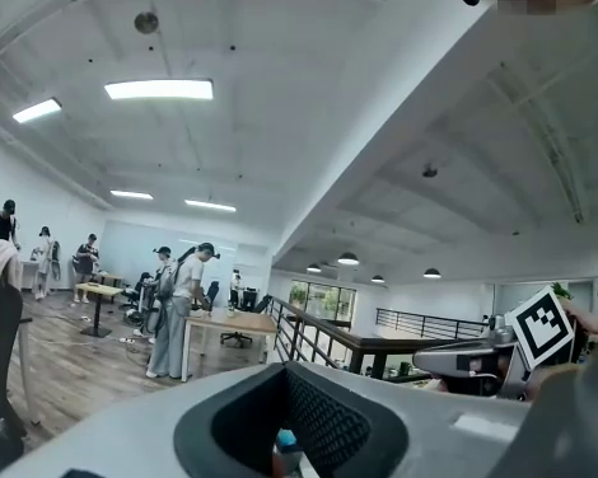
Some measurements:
viewer distance to the spot at pixel (187, 337): 1.6 meters
farther-by the spot at pixel (358, 205) vs the spot at pixel (195, 354): 2.5 meters
depth to the spot at pixel (211, 352): 2.5 meters
camera distance the spot at pixel (364, 323) minus the spot at pixel (342, 230): 1.5 meters
estimated 3D distance, the spot at pixel (358, 205) to the spot at pixel (211, 352): 4.5 meters
the spot at pixel (373, 244) distance to camera: 6.7 meters
